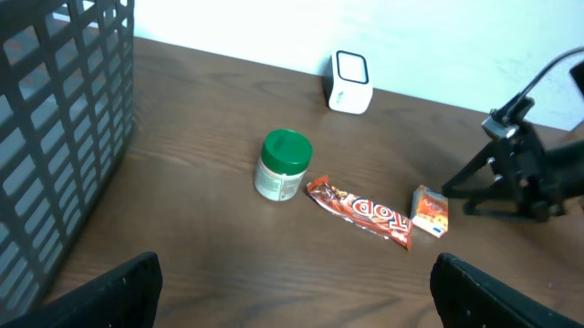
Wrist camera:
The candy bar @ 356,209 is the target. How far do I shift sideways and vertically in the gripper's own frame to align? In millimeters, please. 90 mm right, then 177 mm down.
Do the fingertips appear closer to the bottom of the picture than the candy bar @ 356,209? Yes.
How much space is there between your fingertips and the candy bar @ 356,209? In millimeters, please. Around 352 mm.
